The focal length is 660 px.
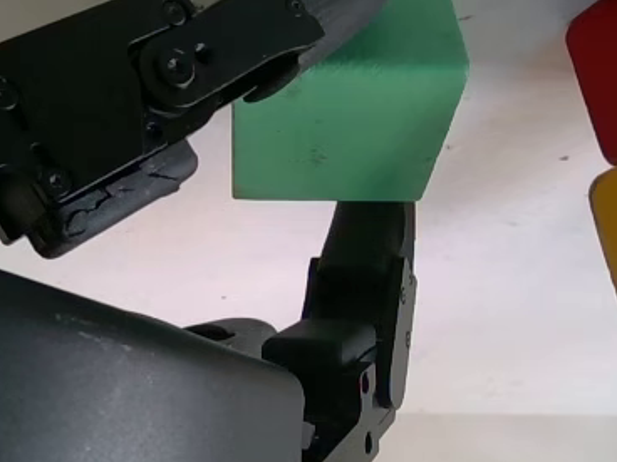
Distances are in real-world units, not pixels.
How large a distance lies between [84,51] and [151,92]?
1.0 centimetres

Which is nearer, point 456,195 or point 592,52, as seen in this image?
point 592,52

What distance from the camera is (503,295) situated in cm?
38.7

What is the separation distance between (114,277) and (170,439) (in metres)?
0.276

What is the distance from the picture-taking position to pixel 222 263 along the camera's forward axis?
32.6 cm

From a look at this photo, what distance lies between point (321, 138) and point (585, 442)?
687 millimetres

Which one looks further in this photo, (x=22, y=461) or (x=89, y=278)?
(x=89, y=278)

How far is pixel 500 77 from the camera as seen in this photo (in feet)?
0.687

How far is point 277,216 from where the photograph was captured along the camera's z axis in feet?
0.932

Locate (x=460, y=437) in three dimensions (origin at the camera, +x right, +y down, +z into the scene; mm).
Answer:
(157, 216, 709)

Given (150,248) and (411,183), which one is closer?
(411,183)

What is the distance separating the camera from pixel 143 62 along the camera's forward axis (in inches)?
3.45

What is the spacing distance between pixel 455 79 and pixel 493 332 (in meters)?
0.344

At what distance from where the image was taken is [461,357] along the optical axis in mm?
510

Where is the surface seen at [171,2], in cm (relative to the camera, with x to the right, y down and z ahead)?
(-2.0, -3.3, 9.3)

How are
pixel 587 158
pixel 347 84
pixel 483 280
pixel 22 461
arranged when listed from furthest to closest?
pixel 483 280 → pixel 587 158 → pixel 347 84 → pixel 22 461

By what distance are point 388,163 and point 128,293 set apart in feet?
0.778

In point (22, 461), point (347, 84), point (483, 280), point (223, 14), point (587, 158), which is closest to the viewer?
point (22, 461)

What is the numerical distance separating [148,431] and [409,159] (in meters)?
0.103

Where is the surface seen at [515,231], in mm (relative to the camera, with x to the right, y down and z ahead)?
(94, 0, 312)

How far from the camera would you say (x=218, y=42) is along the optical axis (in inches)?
3.73

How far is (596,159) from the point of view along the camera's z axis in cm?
25.7

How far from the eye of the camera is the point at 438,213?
0.293m
